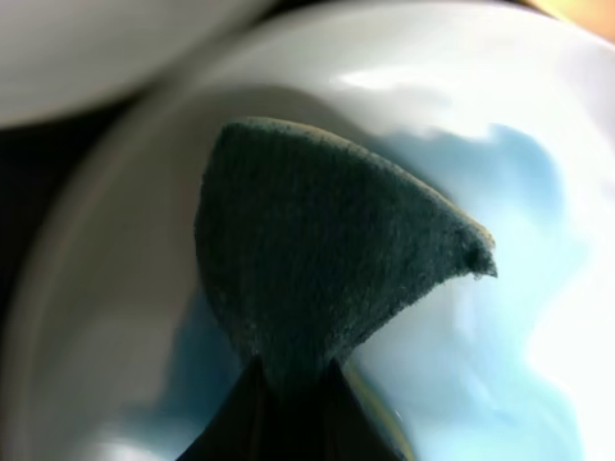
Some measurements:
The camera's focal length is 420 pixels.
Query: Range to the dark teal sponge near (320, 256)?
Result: About 7.9 cm from the camera.
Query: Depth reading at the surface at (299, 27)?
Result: Around 10.5 cm.
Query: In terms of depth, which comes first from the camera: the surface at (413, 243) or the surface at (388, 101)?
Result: The closer one is the surface at (413, 243).
